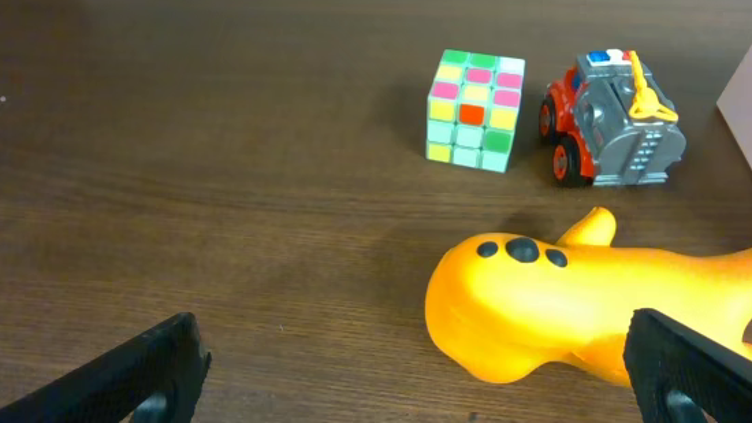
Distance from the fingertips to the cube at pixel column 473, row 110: 7.9 inches.
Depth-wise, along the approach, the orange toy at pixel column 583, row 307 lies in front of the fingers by 2.6 inches.
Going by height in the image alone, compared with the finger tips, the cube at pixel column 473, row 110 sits higher.
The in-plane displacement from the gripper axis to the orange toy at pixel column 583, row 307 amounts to 2.6 inches to the right and 2.0 inches down.
